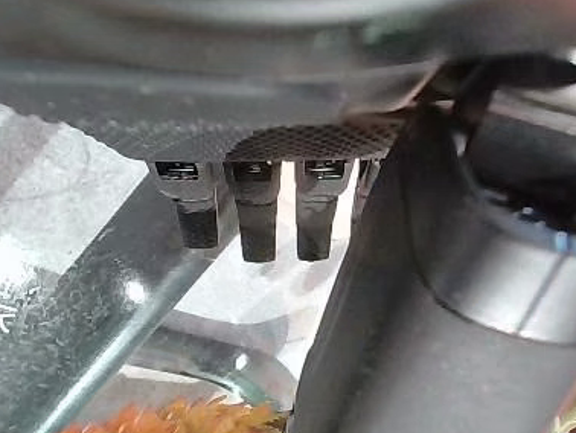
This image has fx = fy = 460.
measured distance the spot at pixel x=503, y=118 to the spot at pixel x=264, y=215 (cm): 12.5
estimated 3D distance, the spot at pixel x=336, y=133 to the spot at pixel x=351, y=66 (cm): 3.8
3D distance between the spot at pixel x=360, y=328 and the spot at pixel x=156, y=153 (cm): 6.6
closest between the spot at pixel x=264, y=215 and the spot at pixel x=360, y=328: spot at pixel x=360, y=328
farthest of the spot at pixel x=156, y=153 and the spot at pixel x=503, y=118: spot at pixel x=156, y=153
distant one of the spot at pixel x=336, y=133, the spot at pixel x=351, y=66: spot at pixel x=336, y=133
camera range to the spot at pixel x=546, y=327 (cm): 5.2
